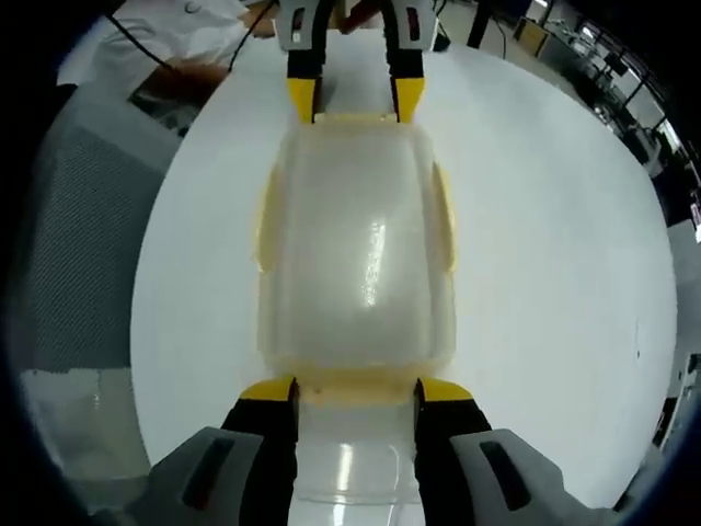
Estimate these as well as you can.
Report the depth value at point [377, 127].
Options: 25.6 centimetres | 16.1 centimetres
16.1 centimetres
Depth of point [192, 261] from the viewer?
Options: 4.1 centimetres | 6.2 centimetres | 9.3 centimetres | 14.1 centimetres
14.1 centimetres
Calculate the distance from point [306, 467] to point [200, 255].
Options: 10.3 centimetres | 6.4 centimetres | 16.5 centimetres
16.5 centimetres
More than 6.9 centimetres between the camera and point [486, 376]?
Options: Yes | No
Yes
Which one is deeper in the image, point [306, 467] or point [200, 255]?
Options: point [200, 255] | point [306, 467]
point [200, 255]
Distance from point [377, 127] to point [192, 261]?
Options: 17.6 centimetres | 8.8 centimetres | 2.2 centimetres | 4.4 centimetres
17.6 centimetres
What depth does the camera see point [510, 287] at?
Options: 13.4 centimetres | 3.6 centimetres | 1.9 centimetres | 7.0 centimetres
13.4 centimetres
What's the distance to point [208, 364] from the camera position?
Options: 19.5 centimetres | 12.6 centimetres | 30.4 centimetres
12.6 centimetres
